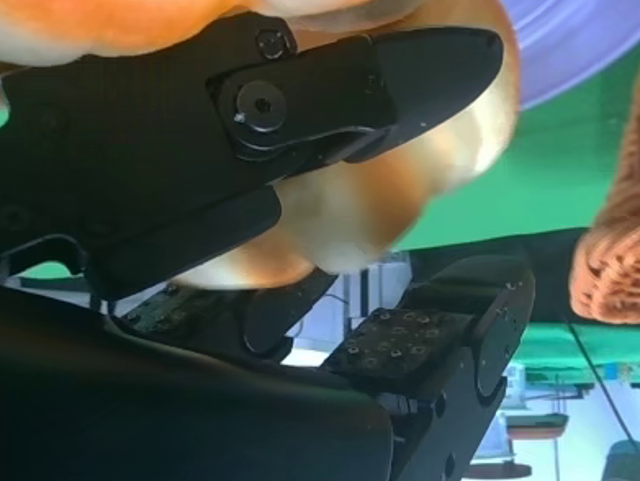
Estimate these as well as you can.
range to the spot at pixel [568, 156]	32.0 centimetres.
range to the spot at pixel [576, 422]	179.1 centimetres.
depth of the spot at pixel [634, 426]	167.3 centimetres.
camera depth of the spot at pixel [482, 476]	100.8 centimetres.
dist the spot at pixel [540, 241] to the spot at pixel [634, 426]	120.7 centimetres.
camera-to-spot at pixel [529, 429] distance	86.9 centimetres.
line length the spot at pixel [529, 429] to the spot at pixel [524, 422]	1.2 centimetres.
